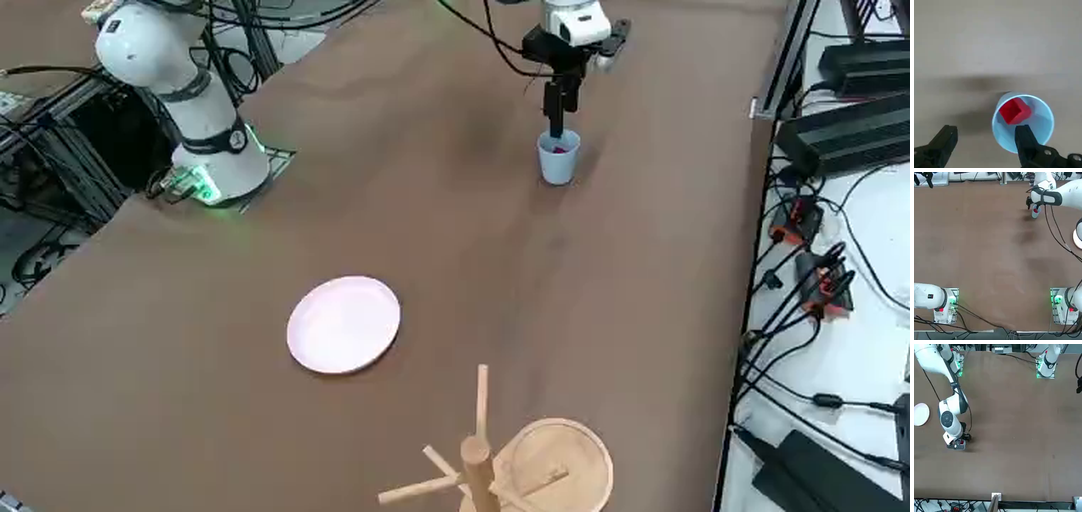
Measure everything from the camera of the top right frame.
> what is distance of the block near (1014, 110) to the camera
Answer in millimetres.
195 millimetres
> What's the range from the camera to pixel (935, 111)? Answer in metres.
0.24 metres
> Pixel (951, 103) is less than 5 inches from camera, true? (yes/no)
No
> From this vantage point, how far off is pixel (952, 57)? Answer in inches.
9 inches
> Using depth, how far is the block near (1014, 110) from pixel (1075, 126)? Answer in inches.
6 inches
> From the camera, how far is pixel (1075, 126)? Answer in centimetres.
26 centimetres
